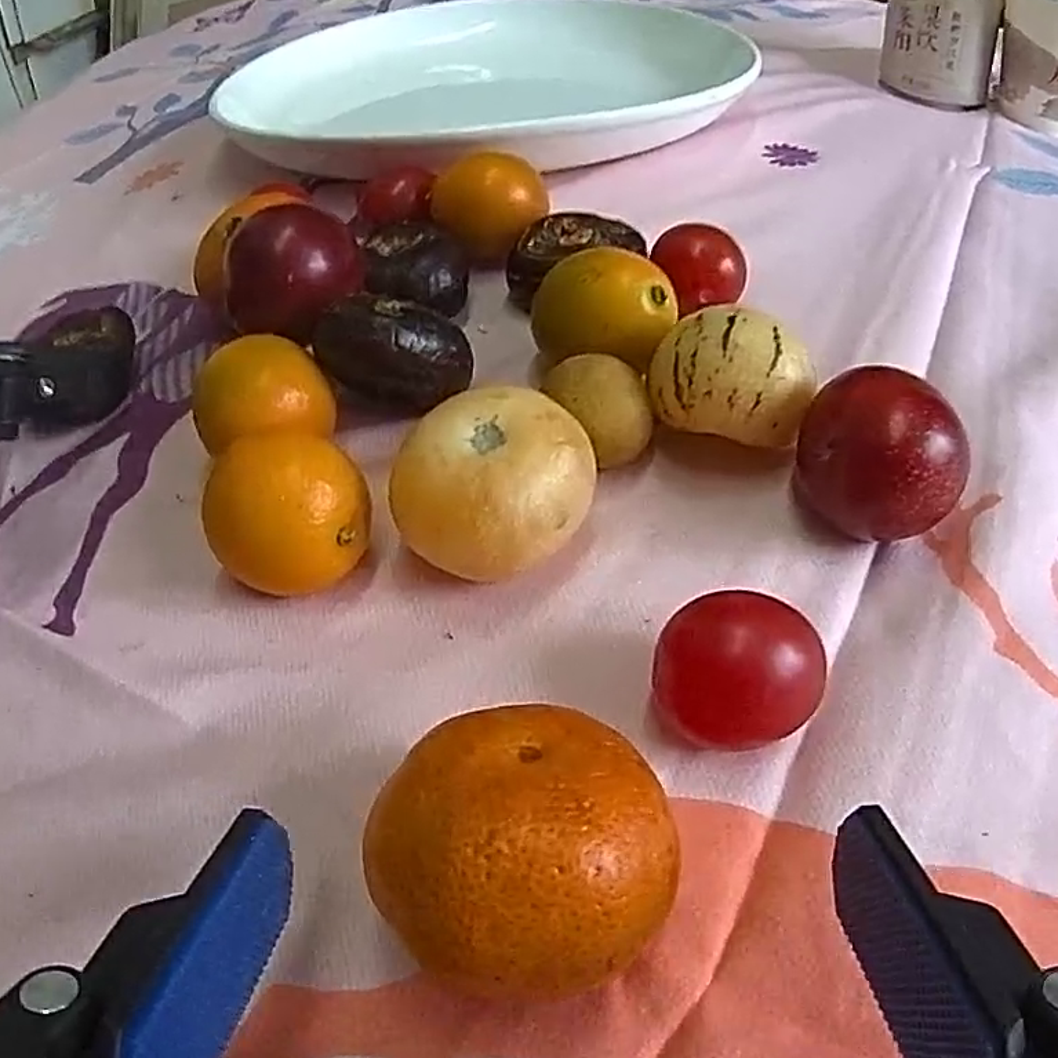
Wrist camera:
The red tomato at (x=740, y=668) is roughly 0.031 meters across.
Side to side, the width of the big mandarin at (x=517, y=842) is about 0.045 meters.
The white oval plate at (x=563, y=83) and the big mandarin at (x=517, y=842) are 0.396 meters apart.
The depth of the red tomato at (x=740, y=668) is 0.143 meters.
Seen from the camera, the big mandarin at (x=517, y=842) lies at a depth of 0.106 meters.
